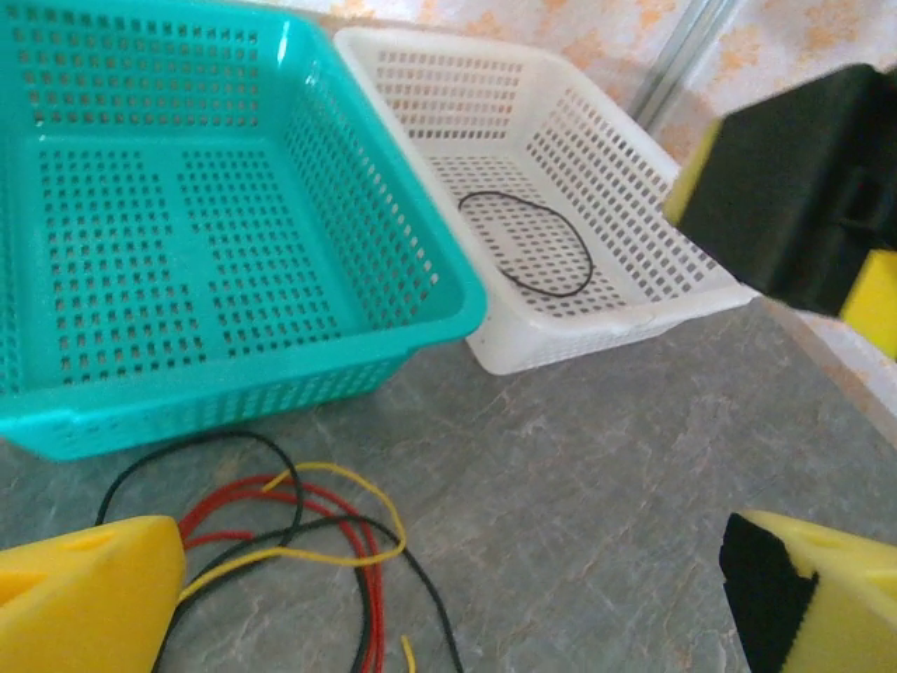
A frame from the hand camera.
end effector tip to the teal basket seen at (x=229, y=253) distance:
0.366 meters
